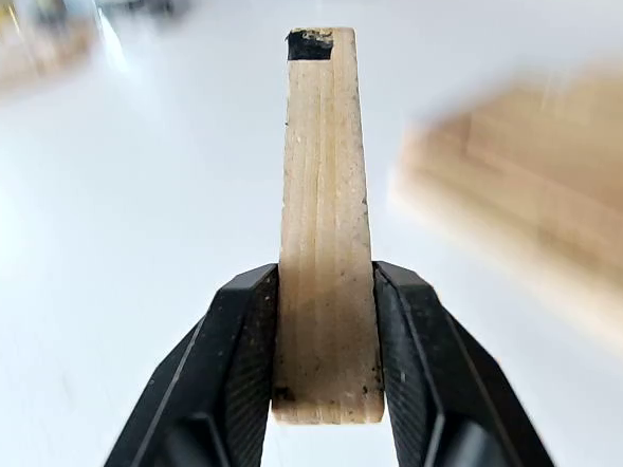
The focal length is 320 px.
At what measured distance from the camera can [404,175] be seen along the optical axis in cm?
20.4

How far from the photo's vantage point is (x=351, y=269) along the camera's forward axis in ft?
0.300

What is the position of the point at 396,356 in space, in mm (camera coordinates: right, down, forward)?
(19, 27, 69)

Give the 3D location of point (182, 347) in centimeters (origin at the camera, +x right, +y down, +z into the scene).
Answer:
(-2.5, 2.2, 6.2)

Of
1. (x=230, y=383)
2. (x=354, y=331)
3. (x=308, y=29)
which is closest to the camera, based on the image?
(x=230, y=383)

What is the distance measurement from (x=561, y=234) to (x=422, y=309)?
13.8cm

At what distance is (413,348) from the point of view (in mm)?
60

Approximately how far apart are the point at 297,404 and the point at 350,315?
2.6cm

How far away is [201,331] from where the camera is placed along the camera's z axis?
0.064 metres

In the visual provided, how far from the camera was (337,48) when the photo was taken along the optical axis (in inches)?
5.35

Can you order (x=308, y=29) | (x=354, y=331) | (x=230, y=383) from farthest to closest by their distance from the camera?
(x=308, y=29) → (x=354, y=331) → (x=230, y=383)

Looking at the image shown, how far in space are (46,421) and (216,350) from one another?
0.163 m

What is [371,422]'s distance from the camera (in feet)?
0.247

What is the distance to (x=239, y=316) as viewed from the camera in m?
0.066

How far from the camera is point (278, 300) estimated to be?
3.49 inches

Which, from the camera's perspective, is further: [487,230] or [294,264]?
[487,230]

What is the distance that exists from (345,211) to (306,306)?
0.110 ft

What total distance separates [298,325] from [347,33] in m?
0.123

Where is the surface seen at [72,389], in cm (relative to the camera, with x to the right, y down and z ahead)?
(-12.3, 8.0, 16.2)

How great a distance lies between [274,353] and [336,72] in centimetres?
10.8

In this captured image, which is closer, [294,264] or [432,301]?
[432,301]

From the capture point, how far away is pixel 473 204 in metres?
0.180

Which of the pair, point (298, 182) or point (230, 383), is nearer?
point (230, 383)
